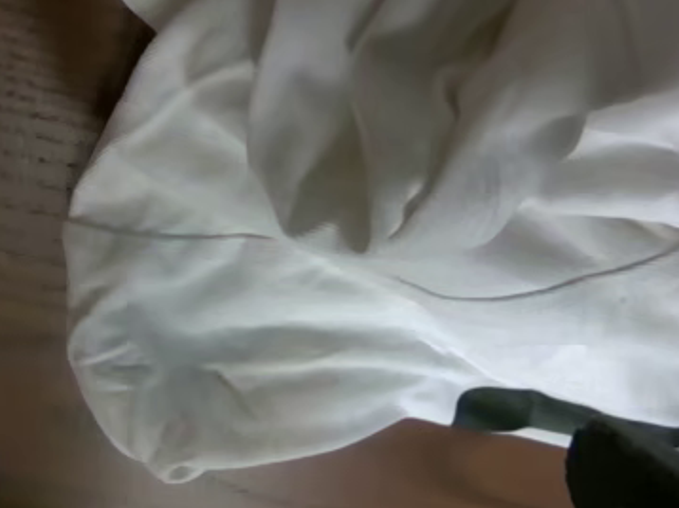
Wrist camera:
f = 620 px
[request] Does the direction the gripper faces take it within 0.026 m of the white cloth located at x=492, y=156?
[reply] No.
